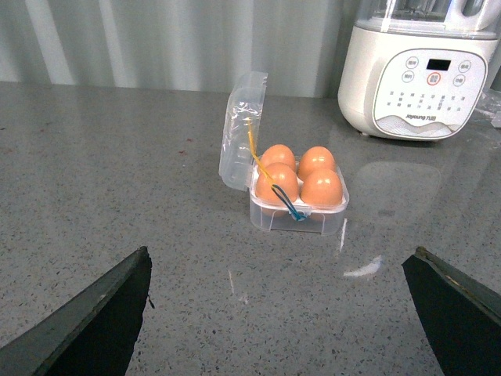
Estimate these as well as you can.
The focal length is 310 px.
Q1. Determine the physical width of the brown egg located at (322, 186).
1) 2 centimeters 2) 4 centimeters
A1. 2

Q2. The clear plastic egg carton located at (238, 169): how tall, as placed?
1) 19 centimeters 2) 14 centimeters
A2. 2

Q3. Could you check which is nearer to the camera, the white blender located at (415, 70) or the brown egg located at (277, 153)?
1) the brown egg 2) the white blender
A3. 1

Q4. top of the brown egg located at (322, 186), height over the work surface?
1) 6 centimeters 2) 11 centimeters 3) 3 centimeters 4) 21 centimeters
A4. 1

